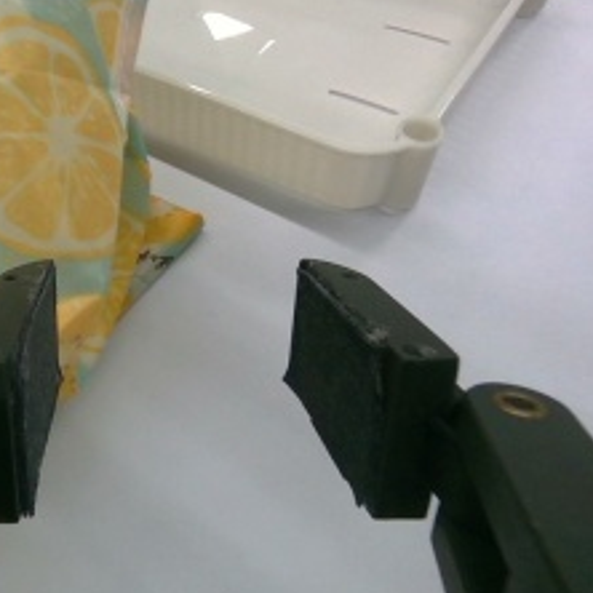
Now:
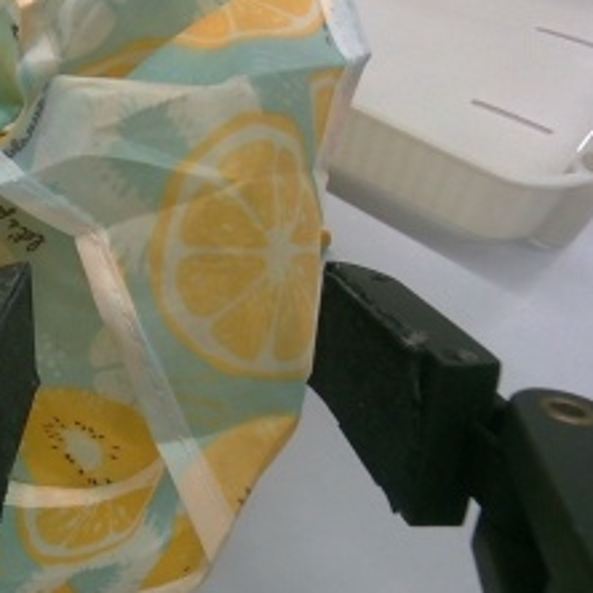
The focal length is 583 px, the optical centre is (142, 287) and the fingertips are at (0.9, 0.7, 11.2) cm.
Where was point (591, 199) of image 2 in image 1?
[418, 163]
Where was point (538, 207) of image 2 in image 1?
[375, 174]
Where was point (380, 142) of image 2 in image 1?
[239, 129]
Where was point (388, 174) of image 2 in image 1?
[252, 158]
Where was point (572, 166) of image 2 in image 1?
[398, 136]
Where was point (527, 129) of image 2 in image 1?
[374, 111]
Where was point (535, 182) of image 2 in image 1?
[365, 151]
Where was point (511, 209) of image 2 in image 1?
[354, 178]
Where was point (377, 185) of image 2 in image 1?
[245, 169]
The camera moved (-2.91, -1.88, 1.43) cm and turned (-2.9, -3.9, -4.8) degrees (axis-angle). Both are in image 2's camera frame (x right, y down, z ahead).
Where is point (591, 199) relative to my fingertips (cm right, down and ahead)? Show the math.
Same point in image 1: (418, 163)
Lens distortion: small
With the camera's turn undone = (418, 163) rotated by (2.9, 3.9, 4.8) degrees = (483, 153)
Shift in x = 483 - 591 = -108 px
Pixels from centre = 483 - 142 = 341 px
Depth = (focal length · move right - pixels from centre · move ahead) / shift = (583 · (-2.91) - 341 · 1.43) / (-108) = (-1696.53 - 487.63) / (-108) = -2184.16 / (-108) = 20.2 cm
Right of the camera ≈ 15.7 cm
Down from the camera ≈ -3.1 cm
From the fingertips = (right, down, depth) - fingertips = (15.7, -3.1, 20.2) - (0.9, 0.7, 11.2) = (14.8, -3.8, 9.0) cm
Between the fingers? no
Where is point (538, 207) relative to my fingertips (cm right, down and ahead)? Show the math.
Same point in image 1: (375, 174)
Lens distortion: small
With the camera's turn undone = (375, 174) rotated by (2.9, 3.9, 4.8) degrees = (436, 162)
Shift in x = 436 - 538 = -102 px
Pixels from centre = 436 - 142 = 294 px
Depth = (focal length · move right - pixels from centre · move ahead) / shift = (583 · (-2.91) - 294 · 1.43) / (-102) = (-1696.53 - 420.42) / (-102) = -2116.95 / (-102) = 20.8 cm
Right of the camera ≈ 14.3 cm
Down from the camera ≈ -2.9 cm
From the fingertips = (right, down, depth) - fingertips = (14.3, -2.9, 20.8) - (0.9, 0.7, 11.2) = (13.4, -3.6, 9.6) cm
Between the fingers? no
